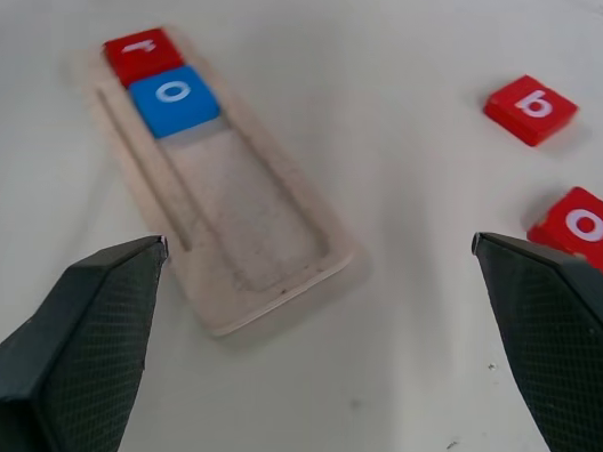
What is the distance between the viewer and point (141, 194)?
187 mm

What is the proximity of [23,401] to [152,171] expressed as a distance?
0.15 m

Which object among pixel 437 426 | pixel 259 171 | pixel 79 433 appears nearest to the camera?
pixel 79 433

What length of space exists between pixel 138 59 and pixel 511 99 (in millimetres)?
187

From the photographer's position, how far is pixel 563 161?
0.21 metres

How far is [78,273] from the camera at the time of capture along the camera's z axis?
7.3cm

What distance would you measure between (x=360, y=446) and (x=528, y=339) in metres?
0.08

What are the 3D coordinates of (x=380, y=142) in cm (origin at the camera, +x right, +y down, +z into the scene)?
(3.6, -3.9, 20.7)

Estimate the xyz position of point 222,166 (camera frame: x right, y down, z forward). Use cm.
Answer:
(-3.5, -2.6, 19.7)

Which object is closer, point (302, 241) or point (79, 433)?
point (79, 433)

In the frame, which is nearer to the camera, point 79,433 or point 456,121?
point 79,433

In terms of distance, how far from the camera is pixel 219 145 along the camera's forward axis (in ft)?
0.67

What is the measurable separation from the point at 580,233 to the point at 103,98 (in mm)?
221

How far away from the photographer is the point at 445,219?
0.604ft

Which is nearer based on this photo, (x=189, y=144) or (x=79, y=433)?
(x=79, y=433)

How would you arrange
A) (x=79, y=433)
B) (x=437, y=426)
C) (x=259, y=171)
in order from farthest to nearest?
(x=259, y=171) > (x=437, y=426) > (x=79, y=433)

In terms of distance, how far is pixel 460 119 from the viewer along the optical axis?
0.22 m

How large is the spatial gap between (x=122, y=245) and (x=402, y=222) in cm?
11.8

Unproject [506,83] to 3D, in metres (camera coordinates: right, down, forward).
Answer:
(0.108, -0.075, 0.233)

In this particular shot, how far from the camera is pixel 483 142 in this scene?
0.21 meters

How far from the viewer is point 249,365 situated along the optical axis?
15.1cm

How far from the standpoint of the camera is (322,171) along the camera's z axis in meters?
0.20

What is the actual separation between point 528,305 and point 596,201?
12.2cm
